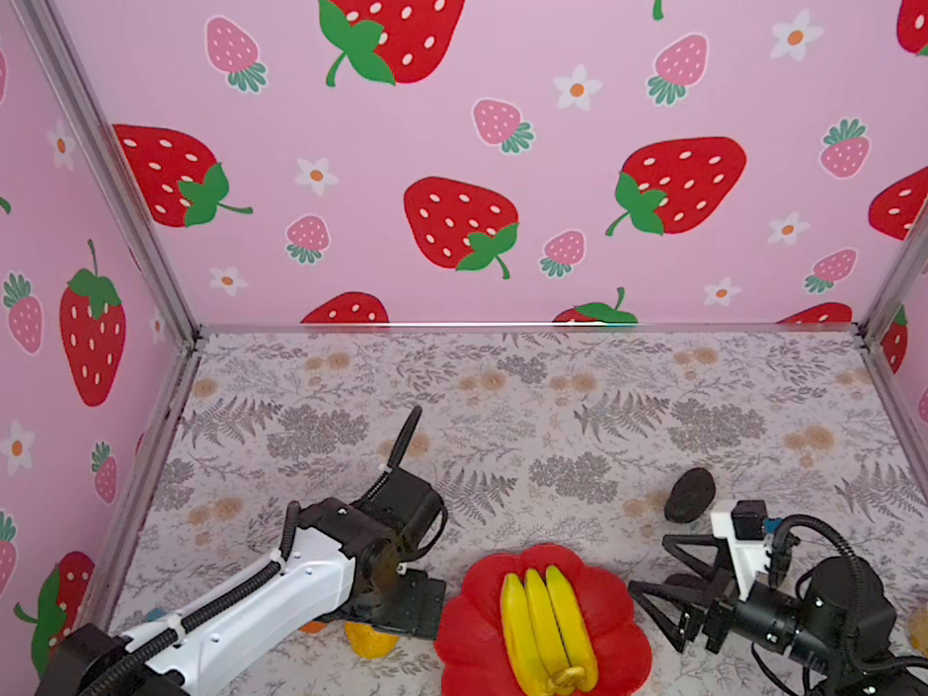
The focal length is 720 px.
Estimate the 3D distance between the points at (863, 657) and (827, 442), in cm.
52.0
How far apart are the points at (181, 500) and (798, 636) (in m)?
0.817
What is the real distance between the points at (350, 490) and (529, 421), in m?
0.291
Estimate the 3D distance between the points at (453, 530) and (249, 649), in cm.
50.2
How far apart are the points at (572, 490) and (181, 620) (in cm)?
65.5
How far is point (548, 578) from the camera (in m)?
0.909
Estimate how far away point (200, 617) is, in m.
0.479
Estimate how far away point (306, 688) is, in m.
0.863
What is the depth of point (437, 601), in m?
0.790
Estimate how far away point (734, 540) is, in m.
0.689
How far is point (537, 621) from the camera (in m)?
0.883
